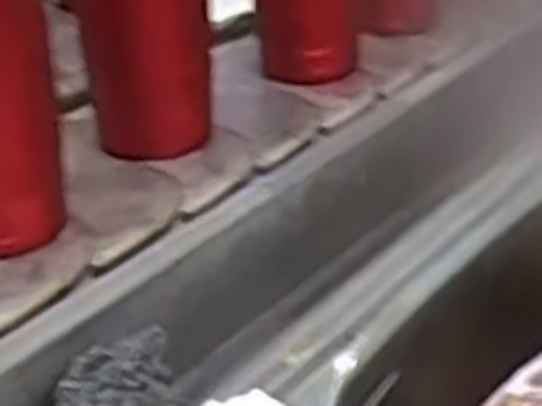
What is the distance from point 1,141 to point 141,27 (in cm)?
14.6

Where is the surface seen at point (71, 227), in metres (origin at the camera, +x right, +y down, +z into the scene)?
(-0.112, 0.014, 0.705)

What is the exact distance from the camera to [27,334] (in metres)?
0.564

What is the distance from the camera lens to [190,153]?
78.3 centimetres

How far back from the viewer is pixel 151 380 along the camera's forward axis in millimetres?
570

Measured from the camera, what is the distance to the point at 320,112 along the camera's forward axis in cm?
84.6

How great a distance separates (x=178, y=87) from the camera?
31.19 inches

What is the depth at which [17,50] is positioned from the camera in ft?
2.144

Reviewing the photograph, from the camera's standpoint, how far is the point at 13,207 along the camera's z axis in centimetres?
66.8

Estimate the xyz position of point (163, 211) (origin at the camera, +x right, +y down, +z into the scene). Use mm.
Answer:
(-61, 4, 713)

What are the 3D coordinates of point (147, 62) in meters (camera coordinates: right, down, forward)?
(-0.077, -0.088, 0.780)

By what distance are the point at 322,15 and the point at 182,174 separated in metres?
0.178

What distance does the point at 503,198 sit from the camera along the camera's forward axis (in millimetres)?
804

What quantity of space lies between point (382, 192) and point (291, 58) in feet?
0.432

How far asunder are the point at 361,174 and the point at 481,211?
0.080 metres

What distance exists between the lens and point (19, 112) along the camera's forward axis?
0.662 metres

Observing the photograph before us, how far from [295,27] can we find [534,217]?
8.66 inches
